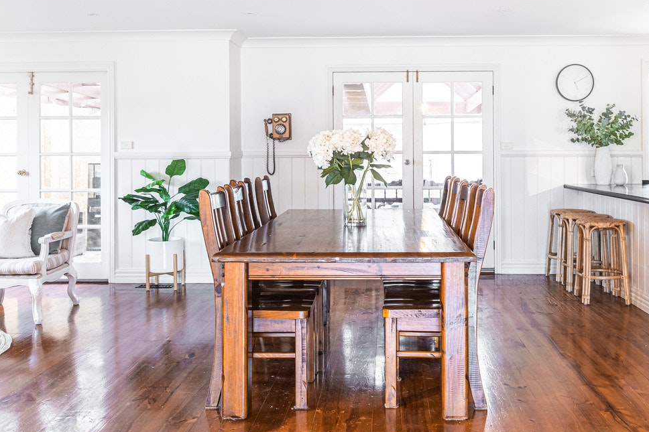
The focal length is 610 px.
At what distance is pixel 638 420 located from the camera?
2514mm

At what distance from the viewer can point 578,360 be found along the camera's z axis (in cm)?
333

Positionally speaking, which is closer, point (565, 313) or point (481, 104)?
point (565, 313)

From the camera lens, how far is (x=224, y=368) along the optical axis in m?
2.63

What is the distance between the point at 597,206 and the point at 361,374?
332 cm

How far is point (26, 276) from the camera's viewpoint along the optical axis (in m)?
4.44

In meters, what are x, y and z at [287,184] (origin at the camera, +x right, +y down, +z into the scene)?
(-0.36, -0.31, 6.11)

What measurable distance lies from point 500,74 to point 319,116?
182cm

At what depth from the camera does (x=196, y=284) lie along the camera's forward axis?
5.84m

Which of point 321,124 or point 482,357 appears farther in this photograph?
point 321,124

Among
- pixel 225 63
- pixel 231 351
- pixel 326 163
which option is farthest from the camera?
pixel 225 63

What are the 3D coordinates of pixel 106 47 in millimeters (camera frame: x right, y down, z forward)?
(-2028, -1574, 5777)

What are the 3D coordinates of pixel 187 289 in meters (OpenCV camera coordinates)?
(-1.23, 0.66, 5.61)

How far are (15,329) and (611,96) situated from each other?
544 centimetres

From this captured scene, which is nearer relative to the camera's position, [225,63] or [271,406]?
[271,406]

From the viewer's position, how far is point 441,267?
2543 mm

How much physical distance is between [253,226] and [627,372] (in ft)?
7.13

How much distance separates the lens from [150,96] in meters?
5.77

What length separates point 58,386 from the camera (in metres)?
3.10

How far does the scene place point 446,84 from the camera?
5.97 metres

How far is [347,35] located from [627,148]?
291 cm

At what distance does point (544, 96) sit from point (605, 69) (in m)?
0.64

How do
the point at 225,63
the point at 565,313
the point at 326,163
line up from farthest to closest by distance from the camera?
the point at 225,63 > the point at 565,313 > the point at 326,163
